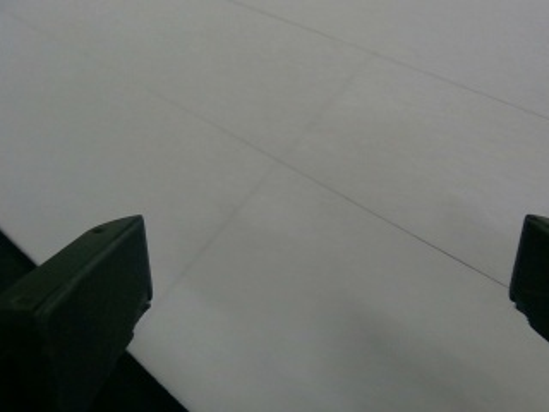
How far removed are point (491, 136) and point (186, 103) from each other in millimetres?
168

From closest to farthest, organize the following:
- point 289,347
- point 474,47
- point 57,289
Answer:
point 57,289, point 289,347, point 474,47

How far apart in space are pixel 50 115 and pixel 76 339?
21.5cm

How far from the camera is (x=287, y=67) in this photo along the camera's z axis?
0.737 feet

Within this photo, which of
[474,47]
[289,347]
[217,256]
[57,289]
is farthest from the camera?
[474,47]

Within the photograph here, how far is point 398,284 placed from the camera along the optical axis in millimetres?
154

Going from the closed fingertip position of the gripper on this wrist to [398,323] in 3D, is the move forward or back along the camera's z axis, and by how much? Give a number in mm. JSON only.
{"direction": "forward", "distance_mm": 35}

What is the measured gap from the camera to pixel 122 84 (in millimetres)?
238

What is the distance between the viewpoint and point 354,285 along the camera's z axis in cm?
15.7

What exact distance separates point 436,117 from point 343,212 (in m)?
0.075

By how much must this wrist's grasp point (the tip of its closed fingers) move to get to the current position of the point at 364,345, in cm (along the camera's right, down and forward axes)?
(2.1, 4.9, 3.3)

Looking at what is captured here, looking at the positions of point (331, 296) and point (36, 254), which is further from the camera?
point (36, 254)

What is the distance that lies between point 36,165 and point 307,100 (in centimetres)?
15.7

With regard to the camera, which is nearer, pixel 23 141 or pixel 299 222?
pixel 299 222

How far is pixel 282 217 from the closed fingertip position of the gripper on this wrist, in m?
0.067

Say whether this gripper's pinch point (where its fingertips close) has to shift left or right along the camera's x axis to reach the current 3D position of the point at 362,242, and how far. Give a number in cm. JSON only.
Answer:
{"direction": "right", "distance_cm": 2.5}

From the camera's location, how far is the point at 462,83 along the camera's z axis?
0.659ft

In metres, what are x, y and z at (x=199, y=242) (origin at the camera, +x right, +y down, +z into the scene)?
(-0.035, 0.017, 0.177)

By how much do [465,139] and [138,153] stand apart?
0.570 ft

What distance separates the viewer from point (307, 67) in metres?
0.222

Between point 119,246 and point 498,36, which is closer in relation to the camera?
point 119,246

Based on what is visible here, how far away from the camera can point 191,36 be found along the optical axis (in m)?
0.252

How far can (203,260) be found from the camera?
0.173m

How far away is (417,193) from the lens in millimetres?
173

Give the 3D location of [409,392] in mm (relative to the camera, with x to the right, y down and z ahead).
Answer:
(50, 69, 135)

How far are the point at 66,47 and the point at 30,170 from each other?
0.104 metres

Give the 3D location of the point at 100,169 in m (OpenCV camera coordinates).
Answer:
(-0.094, -0.020, 0.208)
